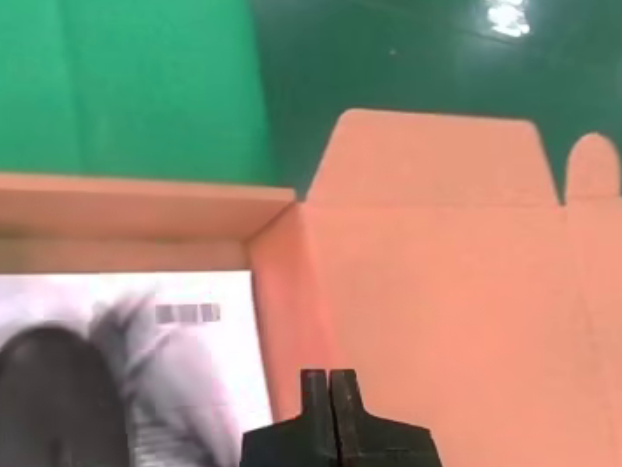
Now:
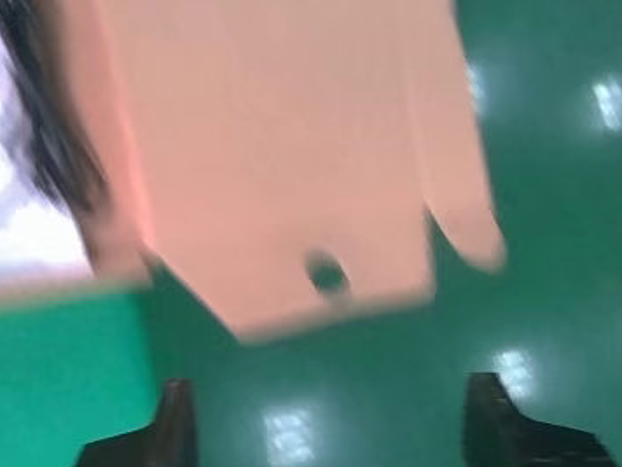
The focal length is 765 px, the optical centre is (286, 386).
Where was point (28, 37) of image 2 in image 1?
hidden
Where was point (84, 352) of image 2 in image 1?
out of view
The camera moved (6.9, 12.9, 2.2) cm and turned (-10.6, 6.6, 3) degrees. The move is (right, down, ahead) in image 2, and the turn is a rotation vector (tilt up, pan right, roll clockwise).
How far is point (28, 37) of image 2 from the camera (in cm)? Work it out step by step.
Same point in image 1: hidden, so can't triangulate
Depth ≈ 34.5 cm
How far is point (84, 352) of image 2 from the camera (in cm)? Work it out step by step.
Same point in image 1: out of view, so can't triangulate
Depth ≈ 36.9 cm
